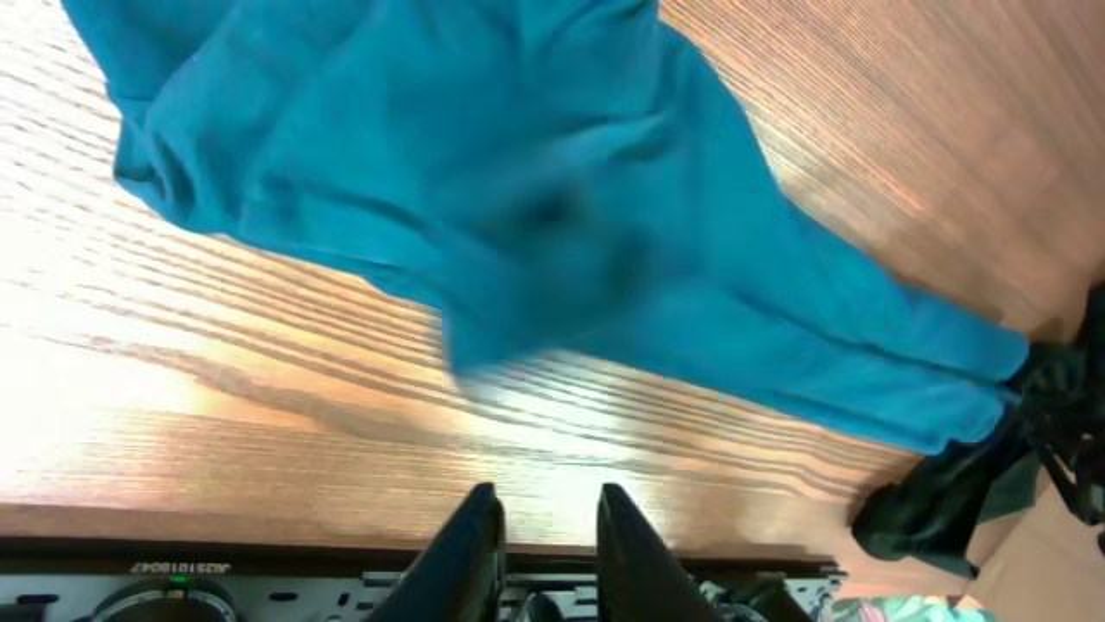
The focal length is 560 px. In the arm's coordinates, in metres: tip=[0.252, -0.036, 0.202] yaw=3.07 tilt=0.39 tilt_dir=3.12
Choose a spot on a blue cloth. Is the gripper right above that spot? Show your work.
Blue cloth: pixel (517, 206)
Where the gripper would land: (389, 210)
Gap right in the image ≈ 0.065 m
Gap up in the image ≈ -0.003 m
Image right, in the arm's axes = (cos(yaw), sin(yaw)) = (cos(3.07), sin(3.07)) = (-0.997, 0.072)
Image up, in the arm's axes = (-sin(yaw), cos(yaw)) = (-0.072, -0.997)
Move = gap right * image right + gap up * image up = 0.065 * (-0.997, 0.072) + (-0.003) * (-0.072, -0.997) = (-0.065, 0.008) m
Goal = tip + move = (0.252, -0.036) + (-0.065, 0.008) = (0.187, -0.028) m
Length of the move = sqrt((-0.065)^2 + 0.008^2) = 0.065 m
Lined up (within 0.02 m)? 0.065 >= 0.02, so no
